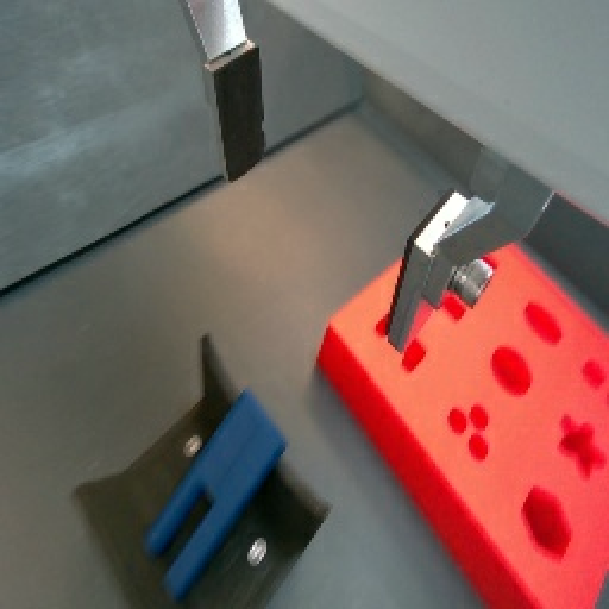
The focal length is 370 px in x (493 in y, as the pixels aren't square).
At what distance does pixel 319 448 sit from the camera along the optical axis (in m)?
0.313

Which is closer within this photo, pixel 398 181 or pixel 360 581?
pixel 360 581

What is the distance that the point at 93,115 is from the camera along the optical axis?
0.358 meters

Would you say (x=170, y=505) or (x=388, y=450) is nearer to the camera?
(x=170, y=505)

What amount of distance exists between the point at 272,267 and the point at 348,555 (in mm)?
217

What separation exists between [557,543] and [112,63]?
0.496 m

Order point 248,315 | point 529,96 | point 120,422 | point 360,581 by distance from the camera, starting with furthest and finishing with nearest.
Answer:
point 248,315 → point 120,422 → point 360,581 → point 529,96

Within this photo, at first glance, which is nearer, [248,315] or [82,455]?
[82,455]

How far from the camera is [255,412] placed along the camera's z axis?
235 millimetres

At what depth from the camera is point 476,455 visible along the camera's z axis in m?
0.292

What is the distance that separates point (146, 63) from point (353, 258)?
10.67 inches

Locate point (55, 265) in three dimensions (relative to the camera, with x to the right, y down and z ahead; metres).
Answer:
(-0.227, -0.028, 0.346)

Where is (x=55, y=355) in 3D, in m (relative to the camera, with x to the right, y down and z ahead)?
(-0.202, 0.032, 0.307)

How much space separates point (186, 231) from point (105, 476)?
0.199 metres

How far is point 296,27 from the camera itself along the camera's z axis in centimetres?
50.3

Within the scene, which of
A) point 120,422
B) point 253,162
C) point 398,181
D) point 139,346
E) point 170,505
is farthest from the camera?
point 398,181

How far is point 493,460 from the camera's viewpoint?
280 mm

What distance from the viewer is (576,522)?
0.269m

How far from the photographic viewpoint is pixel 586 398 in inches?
12.79

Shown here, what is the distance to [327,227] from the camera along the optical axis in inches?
17.28

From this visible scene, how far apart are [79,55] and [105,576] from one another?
34.1 centimetres

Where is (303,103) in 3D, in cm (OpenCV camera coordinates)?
(0.8, -20.9, 51.3)

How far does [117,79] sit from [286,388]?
0.286m
